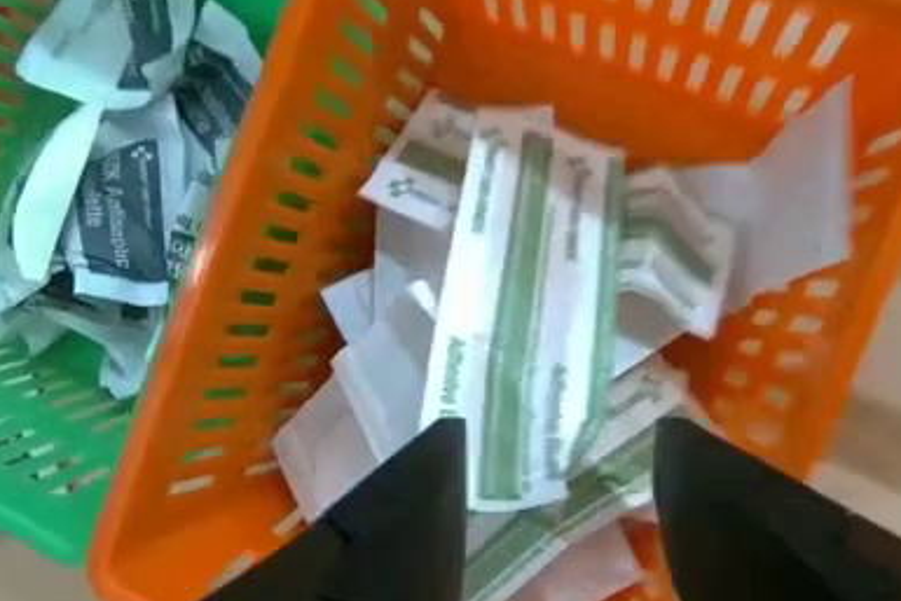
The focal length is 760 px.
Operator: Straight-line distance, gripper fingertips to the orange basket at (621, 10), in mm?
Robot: 93 millimetres
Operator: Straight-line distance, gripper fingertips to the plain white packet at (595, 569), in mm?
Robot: 68 millimetres
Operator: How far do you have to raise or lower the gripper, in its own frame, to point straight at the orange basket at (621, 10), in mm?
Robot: 60 millimetres up
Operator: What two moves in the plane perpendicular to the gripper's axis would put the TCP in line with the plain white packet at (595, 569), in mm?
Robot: 11 millimetres right, then 54 millimetres down
